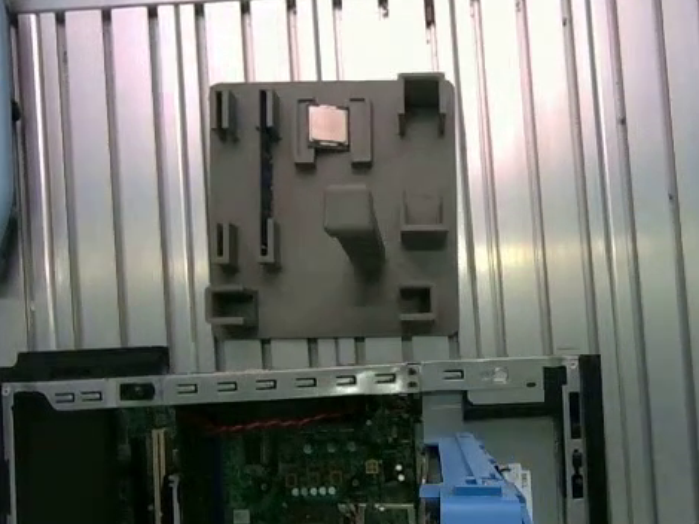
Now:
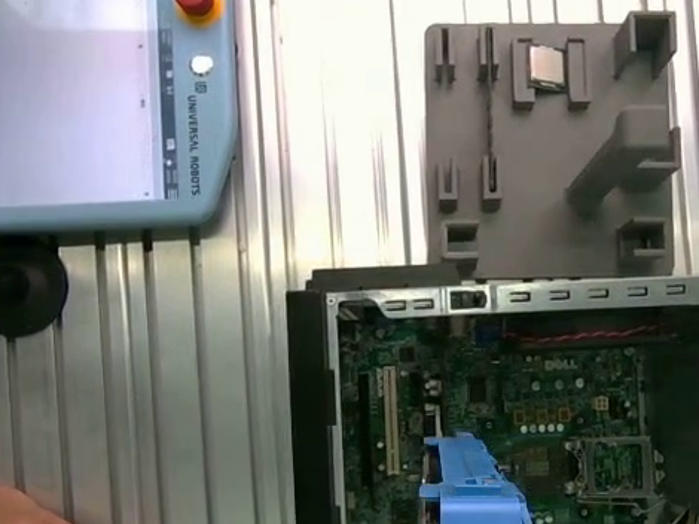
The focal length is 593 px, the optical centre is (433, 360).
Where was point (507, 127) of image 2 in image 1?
[290, 186]
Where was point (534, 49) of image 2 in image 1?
[314, 109]
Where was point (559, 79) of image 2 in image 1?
[342, 138]
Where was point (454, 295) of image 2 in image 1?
[123, 387]
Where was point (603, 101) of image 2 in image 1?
[387, 159]
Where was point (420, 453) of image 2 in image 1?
[192, 515]
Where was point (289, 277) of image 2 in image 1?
[75, 339]
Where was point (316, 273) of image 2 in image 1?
[20, 356]
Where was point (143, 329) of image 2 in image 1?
out of view
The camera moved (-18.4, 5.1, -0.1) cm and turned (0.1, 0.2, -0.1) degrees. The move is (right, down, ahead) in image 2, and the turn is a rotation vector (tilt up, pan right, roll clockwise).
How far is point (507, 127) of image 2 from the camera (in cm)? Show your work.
Match in image 1: (290, 186)
Lens distortion: small
Without the rotation = (290, 186) rotated by (-0.1, -0.2, 0.1) degrees = (288, 187)
Shift in x = 288 - 507 = -219 px
Pixels from centre = 288 - 433 = -145 px
Depth = (focal length × move right - pixels from centre × move ahead) / shift = (593 × (-18.4) - (-145) × (-0.1)) / (-219) = (-10911.2 - 14.5) / (-219) = -10925.7 / (-219) = 49.9 cm
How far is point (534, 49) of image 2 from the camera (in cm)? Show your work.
Match in image 1: (314, 109)
Lens distortion: small
Without the rotation = (314, 109) rotated by (-0.1, -0.2, 0.1) degrees = (312, 110)
Shift in x = 312 - 534 = -222 px
Pixels from centre = 312 - 433 = -121 px
Depth = (focal length × move right - pixels from centre × move ahead) / shift = (593 × (-18.4) - (-121) × (-0.1)) / (-222) = (-10911.2 - 12.1) / (-222) = -10923.3 / (-222) = 49.2 cm
